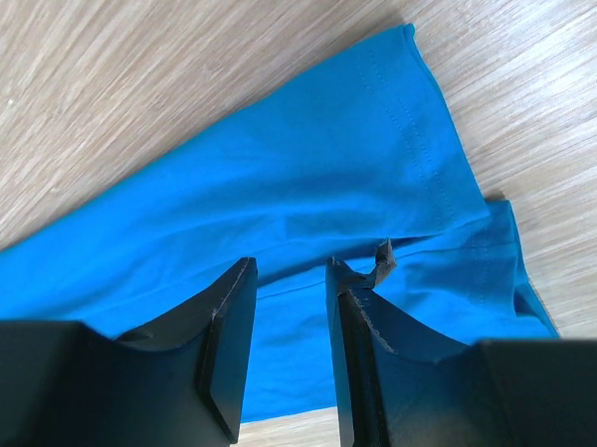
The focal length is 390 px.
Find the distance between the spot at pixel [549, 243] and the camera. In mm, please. 195 millimetres
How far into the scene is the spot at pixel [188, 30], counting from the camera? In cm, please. 17.8 centimetres
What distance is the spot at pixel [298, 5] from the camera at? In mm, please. 162 millimetres
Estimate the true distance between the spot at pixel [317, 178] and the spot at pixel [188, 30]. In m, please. 0.093 metres
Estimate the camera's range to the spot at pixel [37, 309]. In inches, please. 12.6 inches
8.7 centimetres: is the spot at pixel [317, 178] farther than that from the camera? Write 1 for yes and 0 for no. 1
